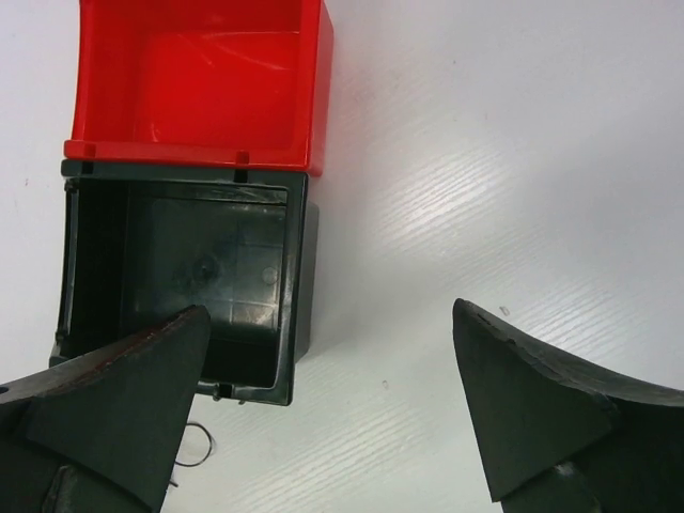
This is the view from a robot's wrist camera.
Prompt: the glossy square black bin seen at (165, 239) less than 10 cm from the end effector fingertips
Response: no

